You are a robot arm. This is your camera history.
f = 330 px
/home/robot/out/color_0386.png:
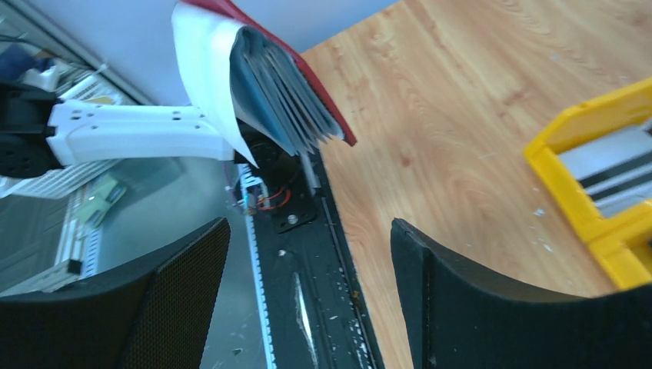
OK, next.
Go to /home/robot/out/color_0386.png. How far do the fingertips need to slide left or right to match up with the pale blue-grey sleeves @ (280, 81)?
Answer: Left by 12 millimeters
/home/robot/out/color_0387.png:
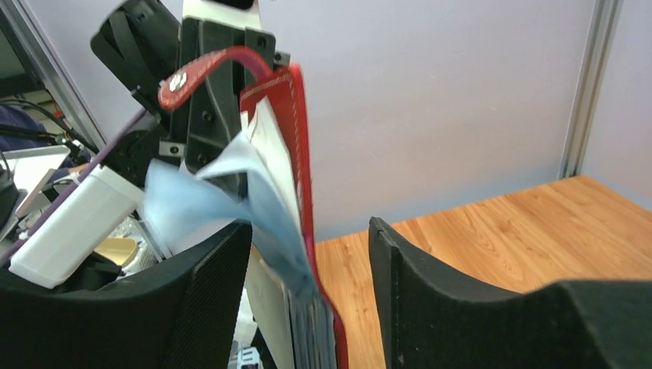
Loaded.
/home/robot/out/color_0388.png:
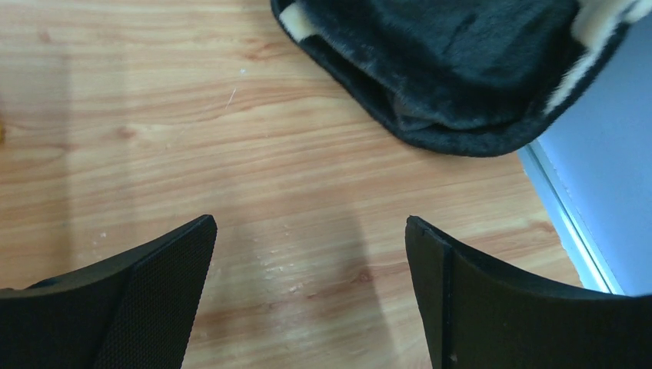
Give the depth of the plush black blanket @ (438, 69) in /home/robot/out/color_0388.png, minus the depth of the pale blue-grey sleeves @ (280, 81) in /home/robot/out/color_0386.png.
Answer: 44 millimeters
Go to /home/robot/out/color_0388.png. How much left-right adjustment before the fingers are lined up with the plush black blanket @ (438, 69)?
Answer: Right by 70 millimeters
